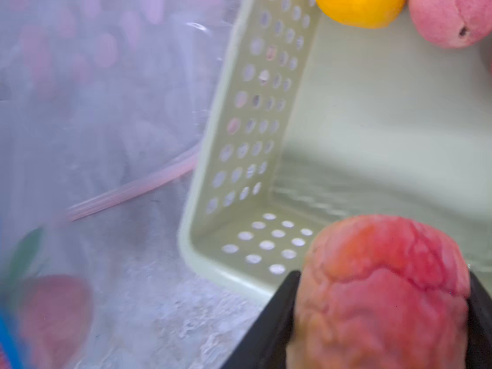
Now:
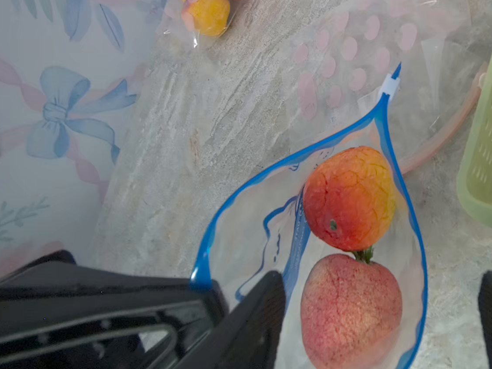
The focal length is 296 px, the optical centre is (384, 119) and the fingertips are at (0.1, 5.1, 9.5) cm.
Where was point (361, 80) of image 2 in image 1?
[111, 51]
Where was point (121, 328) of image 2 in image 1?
out of view
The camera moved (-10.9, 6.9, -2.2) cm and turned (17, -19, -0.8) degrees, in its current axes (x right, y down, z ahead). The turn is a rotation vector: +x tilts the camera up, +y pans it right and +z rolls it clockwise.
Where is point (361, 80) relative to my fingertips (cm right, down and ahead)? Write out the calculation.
Same point in image 1: (111, 51)
Lens distortion: small
Corrected for the turn = (111, 51) rotated by (-17, 19, 0.8) degrees = (258, 143)
Parallax in x = 258 - 361 = -103 px
Pixels from centre = 258 - 384 = -126 px
Depth = (focal length · move right - pixels from centre · move ahead) / parallax = (296 · (-10.9) - (-126) · (-2.2)) / (-103) = (-3226.4 - 277.2) / (-103) = -3503.6 / (-103) = 34.0 cm
Right of the camera ≈ -2.6 cm
Down from the camera ≈ -4.2 cm
From the fingertips = (right, down, depth) - fingertips = (-2.6, -4.2, 34.0) - (0.1, 5.1, 9.5) = (-2.7, -9.3, 24.5) cm
If I closed now, would that point be between the fingertips? no
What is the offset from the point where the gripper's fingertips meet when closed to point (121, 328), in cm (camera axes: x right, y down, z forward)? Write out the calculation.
Same point in image 1: out of view, so can't triangulate
Estimated depth ≈ 10.4 cm
Right of the camera ≈ -9.3 cm
Down from the camera ≈ 6.9 cm
From the fingertips = (right, down, depth) - fingertips = (-9.3, 6.9, 10.4) - (0.1, 5.1, 9.5) = (-9.4, 1.8, 0.9) cm
If I closed now, would that point be between the fingertips? no
